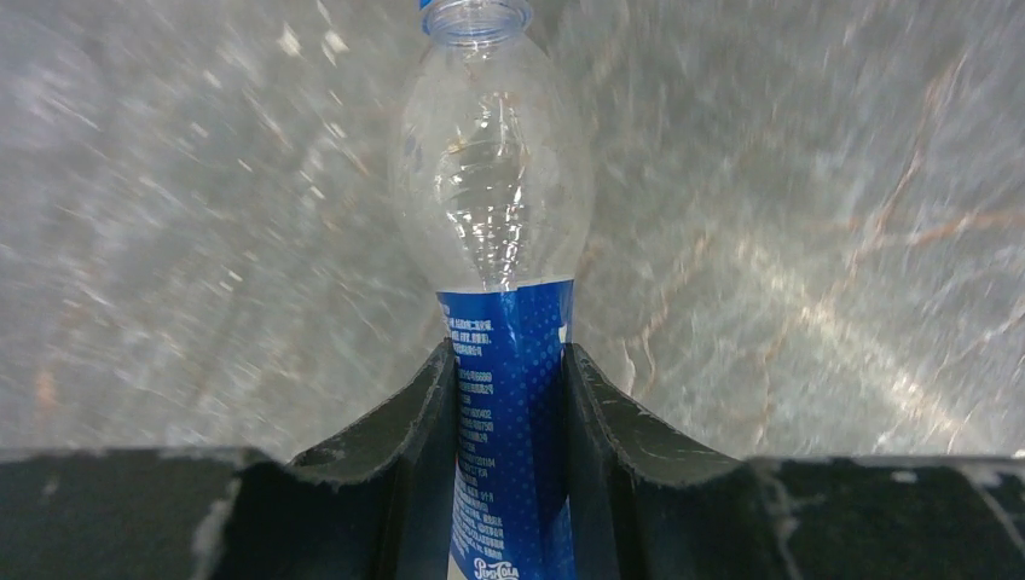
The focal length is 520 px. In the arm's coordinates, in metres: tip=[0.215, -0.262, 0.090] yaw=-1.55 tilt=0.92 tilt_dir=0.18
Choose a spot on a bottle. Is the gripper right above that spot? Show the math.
Bottle: pixel (496, 212)
Going straight down, the gripper lands at: (553, 337)
Gap right in the picture ≈ 0.007 m, ignoring height (the point only appears left of the landing spot because of the viewpoint)
Gap up in the picture ≈ 0.034 m
Picture right, in the arm's axes = (cos(yaw), sin(yaw)) = (cos(-1.55), sin(-1.55)) = (0.021, -1.000)
Picture up, in the arm's axes = (-sin(yaw), cos(yaw)) = (1.000, 0.021)
Move = gap right × picture right + gap up × picture up = 0.007 × (0.021, -1.000) + 0.034 × (1.000, 0.021) = (0.034, -0.006) m
Target = tip + move = (0.215, -0.262) + (0.034, -0.006) = (0.249, -0.268) m
Distance to move = √(0.034² + (-0.006)²) = 0.035 m
Lined up (within 0.02 m)? 0.035 ≥ 0.02, so no
